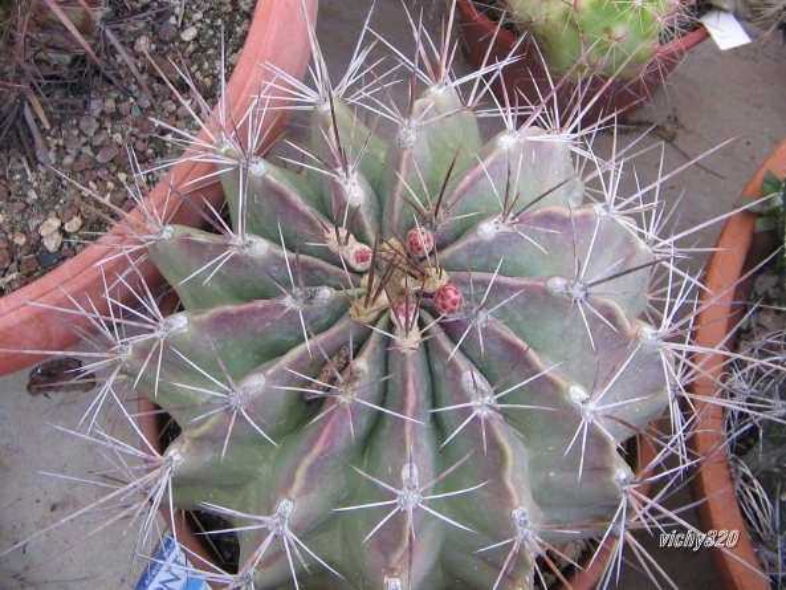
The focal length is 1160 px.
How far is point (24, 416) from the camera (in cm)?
52.8
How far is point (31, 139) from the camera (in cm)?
44.2
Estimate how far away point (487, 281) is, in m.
0.34
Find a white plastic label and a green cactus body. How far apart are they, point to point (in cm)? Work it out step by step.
White plastic label: pixel (725, 29), depth ≈ 48.1 cm
Green cactus body: pixel (404, 353), depth ≈ 33.6 cm
Difference in the image plane ≈ 18.5 cm
Depth difference = 48.1 − 33.6 = 14.5 cm
Total distance = √(difference in the image plane² + depth difference²) = √(18.5² + 14.5²) = 23.5 cm
